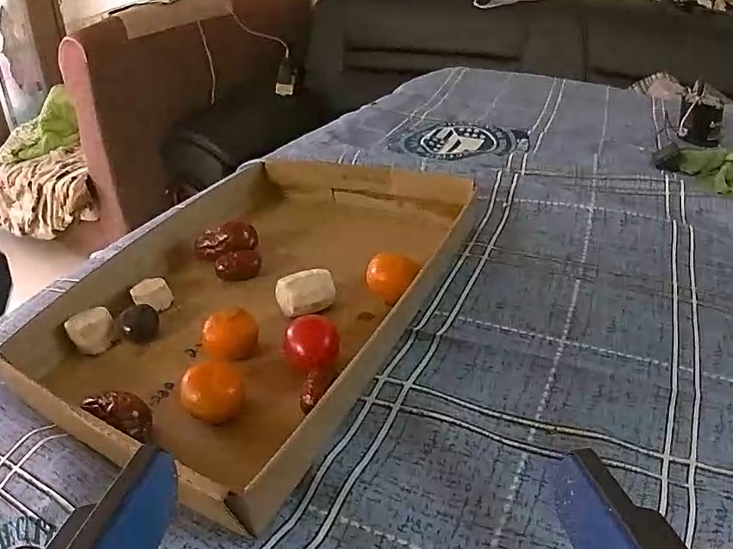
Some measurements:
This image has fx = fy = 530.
Measured side to side, is the red tomato seen at column 312, row 339 larger than 64 mm?
Answer:
no
Which of the shallow cardboard tray seen at column 317, row 215 and the dark round fruit seen at column 140, row 323 is at the greater distance from the camera?
Answer:
the shallow cardboard tray
What's the depth of the red tomato seen at column 312, row 339 in this frame (millimetres)? Roughly is fine.
Answer:
270 mm
